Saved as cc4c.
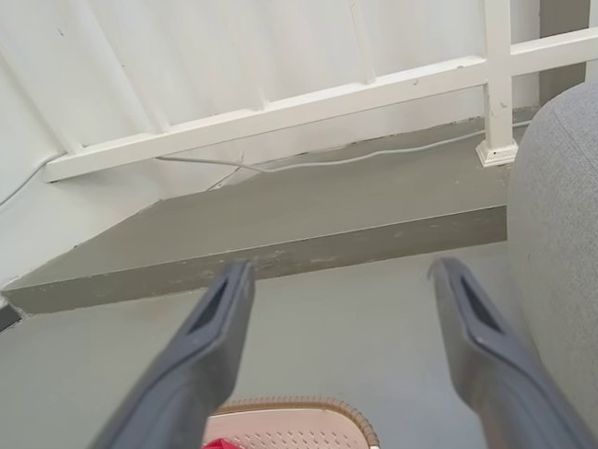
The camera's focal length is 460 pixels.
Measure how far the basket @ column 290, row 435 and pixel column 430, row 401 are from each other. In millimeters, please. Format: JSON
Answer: {"estimate_mm": 178}
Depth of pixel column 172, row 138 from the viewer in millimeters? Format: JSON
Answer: {"estimate_mm": 818}
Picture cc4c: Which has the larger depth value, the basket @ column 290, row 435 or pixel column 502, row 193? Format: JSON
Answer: {"estimate": "pixel column 502, row 193"}
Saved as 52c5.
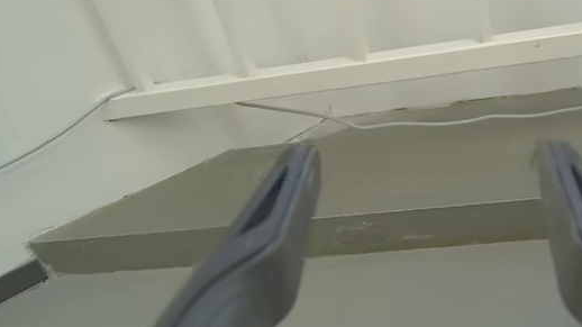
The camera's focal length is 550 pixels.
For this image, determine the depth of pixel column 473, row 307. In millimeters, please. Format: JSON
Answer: {"estimate_mm": 670}
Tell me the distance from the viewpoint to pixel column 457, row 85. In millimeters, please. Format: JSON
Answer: {"estimate_mm": 1009}
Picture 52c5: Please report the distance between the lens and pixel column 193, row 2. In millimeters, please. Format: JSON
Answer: {"estimate_mm": 970}
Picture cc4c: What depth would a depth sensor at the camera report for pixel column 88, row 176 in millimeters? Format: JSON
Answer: {"estimate_mm": 938}
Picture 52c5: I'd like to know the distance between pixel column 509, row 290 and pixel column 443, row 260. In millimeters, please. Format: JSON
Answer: {"estimate_mm": 109}
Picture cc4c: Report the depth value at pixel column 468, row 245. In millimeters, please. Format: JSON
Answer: {"estimate_mm": 714}
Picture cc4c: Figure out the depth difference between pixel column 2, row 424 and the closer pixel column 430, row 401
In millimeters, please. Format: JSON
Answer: {"estimate_mm": 194}
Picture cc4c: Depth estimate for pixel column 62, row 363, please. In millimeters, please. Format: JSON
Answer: {"estimate_mm": 790}
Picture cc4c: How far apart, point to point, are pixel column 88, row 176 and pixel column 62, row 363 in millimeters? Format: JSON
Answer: {"estimate_mm": 369}
